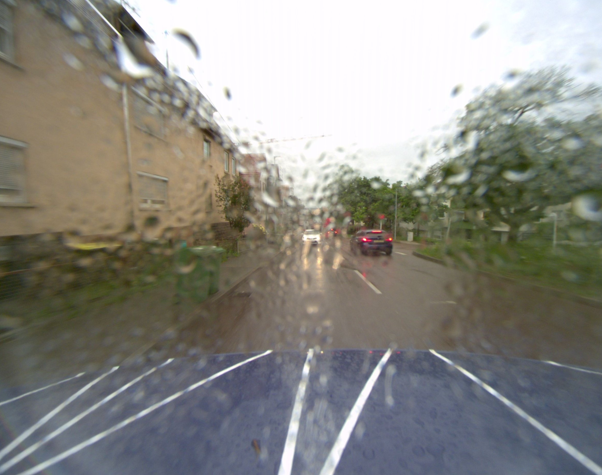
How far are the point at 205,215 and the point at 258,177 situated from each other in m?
13.0

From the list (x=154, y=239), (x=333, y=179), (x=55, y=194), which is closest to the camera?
(x=55, y=194)

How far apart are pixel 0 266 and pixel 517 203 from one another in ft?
39.2

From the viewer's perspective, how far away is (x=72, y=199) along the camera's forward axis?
20.4ft

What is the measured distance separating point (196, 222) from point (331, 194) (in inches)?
1352

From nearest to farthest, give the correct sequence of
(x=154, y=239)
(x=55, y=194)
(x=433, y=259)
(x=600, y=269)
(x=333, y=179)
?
(x=600, y=269) → (x=55, y=194) → (x=154, y=239) → (x=433, y=259) → (x=333, y=179)

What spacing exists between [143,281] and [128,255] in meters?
1.73

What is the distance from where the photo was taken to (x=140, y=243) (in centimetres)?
822

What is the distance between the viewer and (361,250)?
1200 cm

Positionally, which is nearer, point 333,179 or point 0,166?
point 0,166

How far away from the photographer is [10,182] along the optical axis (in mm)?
5074

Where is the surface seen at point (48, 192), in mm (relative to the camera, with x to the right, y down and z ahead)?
(-5756, -1039, 5651)

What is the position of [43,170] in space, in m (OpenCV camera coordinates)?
(-5.78, -1.51, 5.56)

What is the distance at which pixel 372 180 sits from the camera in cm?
4399

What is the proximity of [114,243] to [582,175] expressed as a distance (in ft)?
51.9

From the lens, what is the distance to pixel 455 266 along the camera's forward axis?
8221mm

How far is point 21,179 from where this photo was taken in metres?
5.19

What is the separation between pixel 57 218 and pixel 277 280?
568cm

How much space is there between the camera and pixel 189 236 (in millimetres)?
11896

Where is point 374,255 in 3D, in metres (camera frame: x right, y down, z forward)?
(3.59, 0.84, 11.11)

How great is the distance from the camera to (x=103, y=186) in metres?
7.09

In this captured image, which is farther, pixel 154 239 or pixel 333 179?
pixel 333 179

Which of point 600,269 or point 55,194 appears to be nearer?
point 600,269
